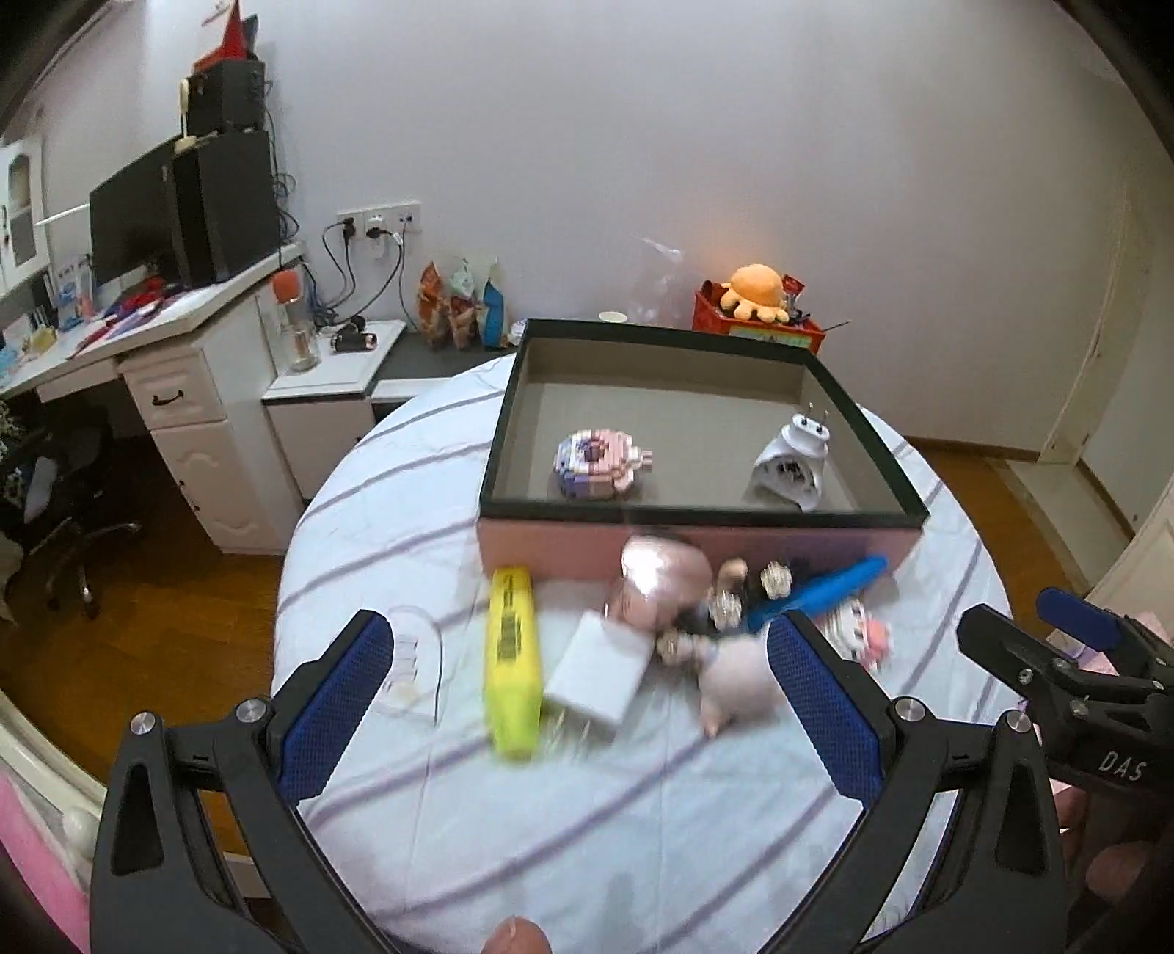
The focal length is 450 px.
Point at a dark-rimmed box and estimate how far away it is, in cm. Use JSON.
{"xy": [500, 456], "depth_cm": 26.6}
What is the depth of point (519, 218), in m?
1.04
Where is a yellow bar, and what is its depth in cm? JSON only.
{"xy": [512, 661], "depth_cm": 20.4}
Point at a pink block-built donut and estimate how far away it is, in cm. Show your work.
Position in the image: (599, 463)
Edges: (553, 464), (649, 464)
Size in the image = 649 − 553 = 96 px
Actual size ≈ 6.4 cm
Distance from the camera = focal length × actual size ÷ size in the image = 450 × 6.4 ÷ 96 = 30.0 cm
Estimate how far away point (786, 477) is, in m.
0.30
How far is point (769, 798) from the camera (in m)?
0.16
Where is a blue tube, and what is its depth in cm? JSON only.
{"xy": [815, 591], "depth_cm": 21.7}
